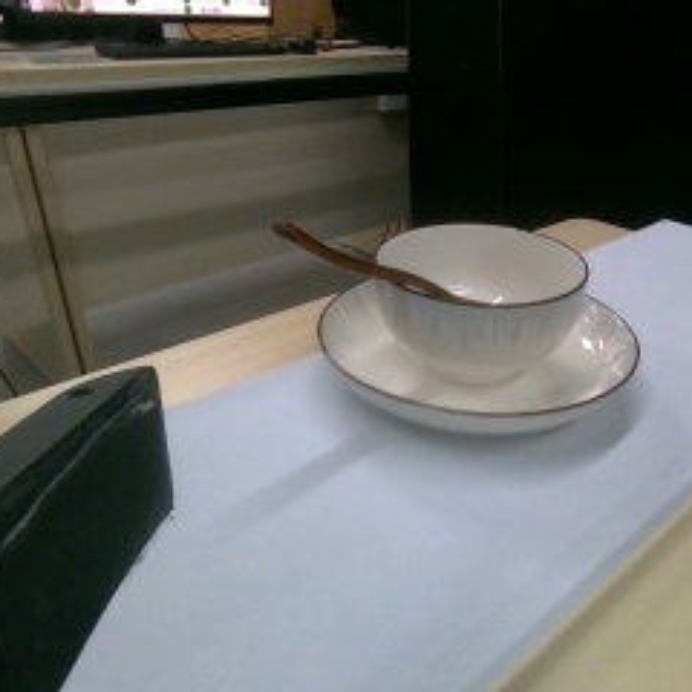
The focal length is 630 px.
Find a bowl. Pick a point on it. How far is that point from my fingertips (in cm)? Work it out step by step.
Where the fingertips would meet: at (463, 387), depth ≈ 11.4 cm
Bowl: at (500, 266), depth ≈ 38.2 cm
Forward = object depth - fingertip depth = 38.2 - 11.4 = 26.8 cm
Right of the fingertips ≈ 4.6 cm
Down from the fingertips ≈ -5.6 cm
Total distance = √(forward² + right² + down²) = √(26.8² + 4.6² + (-5.6)²) = 27.8 cm
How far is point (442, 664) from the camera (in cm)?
21.0
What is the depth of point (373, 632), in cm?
22.0
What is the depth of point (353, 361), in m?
0.361
